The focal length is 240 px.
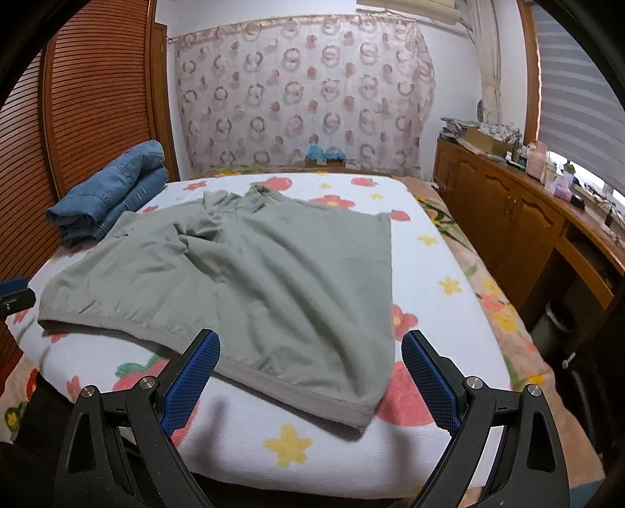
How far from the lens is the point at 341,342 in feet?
0.57

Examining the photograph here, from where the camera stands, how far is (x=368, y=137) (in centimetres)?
185.3

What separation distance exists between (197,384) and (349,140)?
85.93 inches

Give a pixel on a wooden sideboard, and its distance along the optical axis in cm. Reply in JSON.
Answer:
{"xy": [508, 211], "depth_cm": 103.8}

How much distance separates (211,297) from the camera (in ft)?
0.72

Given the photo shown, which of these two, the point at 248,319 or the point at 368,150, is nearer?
the point at 248,319

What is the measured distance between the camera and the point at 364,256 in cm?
27.4

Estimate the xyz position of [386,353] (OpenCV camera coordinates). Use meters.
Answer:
(0.058, 0.059, 0.172)

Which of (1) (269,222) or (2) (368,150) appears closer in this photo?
(1) (269,222)

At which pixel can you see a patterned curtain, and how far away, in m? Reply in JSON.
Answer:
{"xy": [305, 97], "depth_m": 1.703}

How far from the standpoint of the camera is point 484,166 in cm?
120.0

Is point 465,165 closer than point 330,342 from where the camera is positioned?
No

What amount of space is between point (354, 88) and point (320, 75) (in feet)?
0.97

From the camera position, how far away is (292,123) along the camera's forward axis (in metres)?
1.84

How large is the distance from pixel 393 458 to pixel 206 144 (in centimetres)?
247.9

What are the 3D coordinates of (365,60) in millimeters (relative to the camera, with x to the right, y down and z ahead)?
(471, -1715, 1441)

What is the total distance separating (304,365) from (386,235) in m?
0.22

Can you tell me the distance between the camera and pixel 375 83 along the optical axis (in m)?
1.56

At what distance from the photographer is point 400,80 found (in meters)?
1.50
